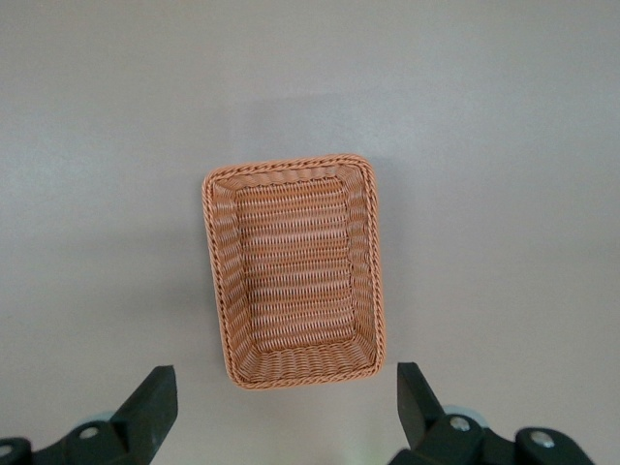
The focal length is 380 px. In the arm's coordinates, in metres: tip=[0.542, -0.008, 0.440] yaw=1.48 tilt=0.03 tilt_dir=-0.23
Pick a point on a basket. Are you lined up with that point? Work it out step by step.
Basket: at (292, 223)
Where the gripper would land: (304, 231)
Error right in the image ≈ -0.019 m
Error up in the image ≈ 0.012 m
Image right, in the arm's axes = (cos(yaw), sin(yaw)) = (cos(1.48), sin(1.48)) = (0.091, 0.996)
Image up, in the arm's axes = (-sin(yaw), cos(yaw)) = (-0.996, 0.091)
Move = error right * image right + error up * image up = -0.019 * (0.091, 0.996) + 0.012 * (-0.996, 0.091) = (-0.014, -0.018) m
Goal = tip + move = (0.542, -0.008) + (-0.014, -0.018) = (0.528, -0.026) m
Length of the move = sqrt((-0.014)^2 + (-0.018)^2) = 0.023 m
Lined up (within 0.02 m)? 0.023 >= 0.02, so no
